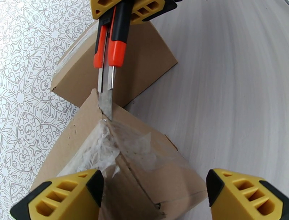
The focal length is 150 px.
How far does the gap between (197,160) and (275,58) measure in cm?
24.6

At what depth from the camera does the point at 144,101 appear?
0.329 meters

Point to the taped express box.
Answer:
(145, 162)

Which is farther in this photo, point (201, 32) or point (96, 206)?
point (201, 32)

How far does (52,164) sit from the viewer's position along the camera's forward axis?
0.450 feet

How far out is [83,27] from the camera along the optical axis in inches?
19.54

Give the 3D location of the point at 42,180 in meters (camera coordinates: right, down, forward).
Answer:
(-0.148, 0.100, 0.138)

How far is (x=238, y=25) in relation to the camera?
0.927 ft

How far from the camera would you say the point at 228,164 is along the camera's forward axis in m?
0.191

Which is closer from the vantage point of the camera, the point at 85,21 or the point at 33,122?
the point at 33,122

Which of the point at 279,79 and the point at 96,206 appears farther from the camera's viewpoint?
the point at 279,79

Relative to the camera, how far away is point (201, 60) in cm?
29.7

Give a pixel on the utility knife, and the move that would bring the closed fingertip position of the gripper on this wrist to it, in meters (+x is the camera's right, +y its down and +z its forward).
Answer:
[108,54], offset (-0.037, -0.088, 0.020)

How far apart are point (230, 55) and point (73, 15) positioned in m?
0.564

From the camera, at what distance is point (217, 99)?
0.245 meters

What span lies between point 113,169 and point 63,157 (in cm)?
7.4

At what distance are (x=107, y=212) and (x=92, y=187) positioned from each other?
0.103 ft

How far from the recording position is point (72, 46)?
0.290 meters

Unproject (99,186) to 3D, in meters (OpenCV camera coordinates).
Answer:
(-0.036, 0.053, 0.084)
